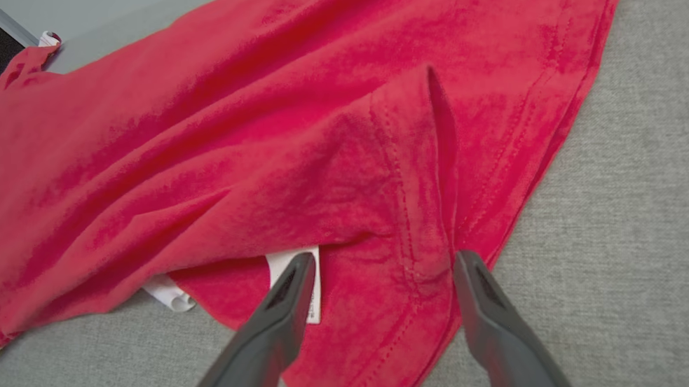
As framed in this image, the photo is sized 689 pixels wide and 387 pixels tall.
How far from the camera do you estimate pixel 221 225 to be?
0.133m

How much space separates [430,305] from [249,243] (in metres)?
0.071

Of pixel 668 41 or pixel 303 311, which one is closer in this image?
pixel 303 311

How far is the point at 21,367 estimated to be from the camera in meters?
0.186

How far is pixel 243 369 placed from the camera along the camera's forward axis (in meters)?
0.065

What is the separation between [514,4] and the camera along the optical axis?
15.8 centimetres

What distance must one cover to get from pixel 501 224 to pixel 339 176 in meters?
0.059

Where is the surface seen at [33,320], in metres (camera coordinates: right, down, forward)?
(-0.167, 0.069, 0.190)

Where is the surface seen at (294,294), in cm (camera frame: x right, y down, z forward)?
(-1.3, 2.5, 8.7)

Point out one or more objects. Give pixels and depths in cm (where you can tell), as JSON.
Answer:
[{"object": "white label", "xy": [315, 311]}, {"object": "garment", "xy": [245, 125], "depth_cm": 17.7}]

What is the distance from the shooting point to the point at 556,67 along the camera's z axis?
0.453ft

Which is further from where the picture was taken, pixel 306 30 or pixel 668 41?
pixel 306 30

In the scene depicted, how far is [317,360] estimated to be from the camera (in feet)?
0.390

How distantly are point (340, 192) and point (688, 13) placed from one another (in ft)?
0.542

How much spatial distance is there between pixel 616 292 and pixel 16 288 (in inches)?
10.97

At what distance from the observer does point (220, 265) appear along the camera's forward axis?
0.506 ft

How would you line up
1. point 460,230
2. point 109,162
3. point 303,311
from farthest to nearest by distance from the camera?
1. point 109,162
2. point 460,230
3. point 303,311

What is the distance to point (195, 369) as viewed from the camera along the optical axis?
5.52 inches
